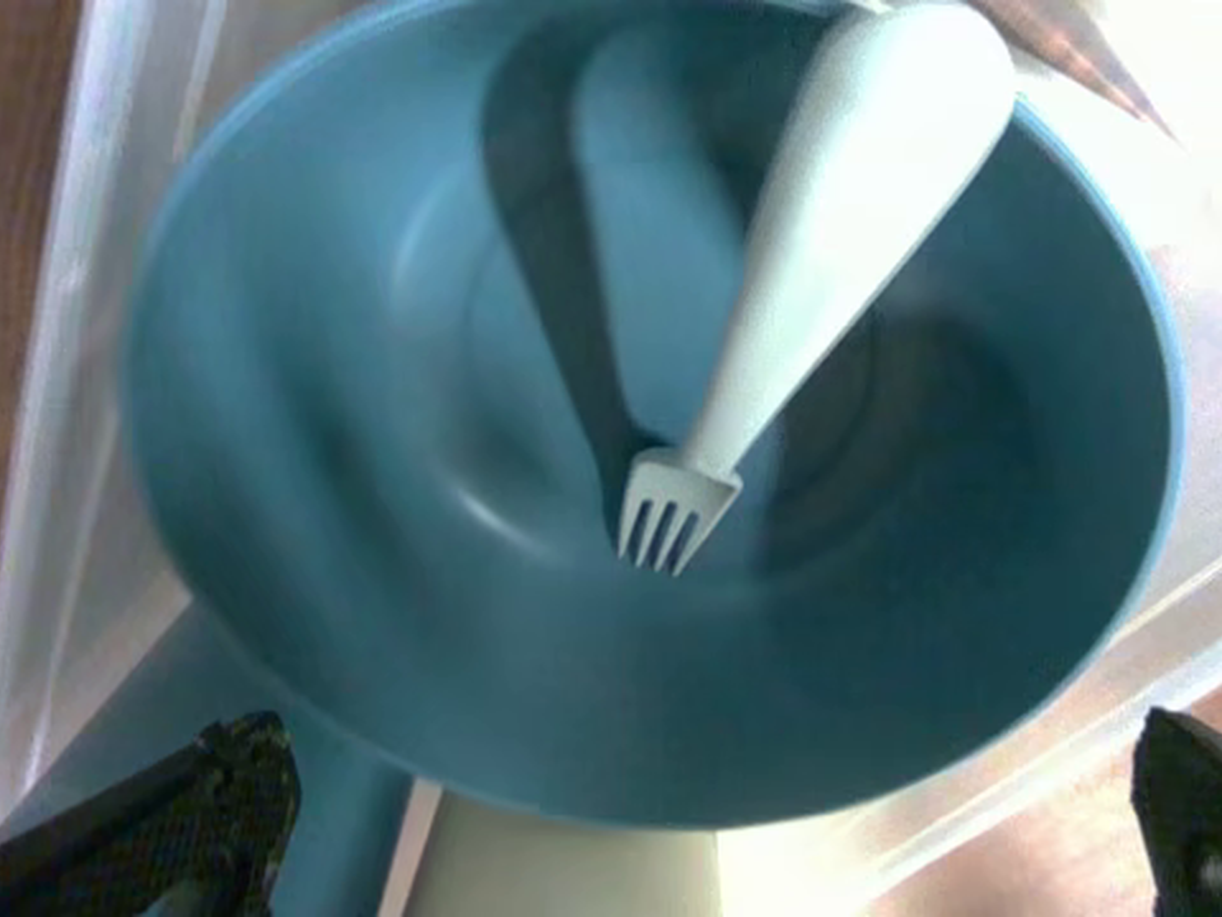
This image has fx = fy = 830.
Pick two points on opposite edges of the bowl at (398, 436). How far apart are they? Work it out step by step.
Physical size ≈ 15.8 cm
Edges: (128, 413), (1177, 413)
Size in pixels = 1177 − 128 = 1049 px
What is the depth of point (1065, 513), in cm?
15.2
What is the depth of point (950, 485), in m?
0.181
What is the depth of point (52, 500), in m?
0.272
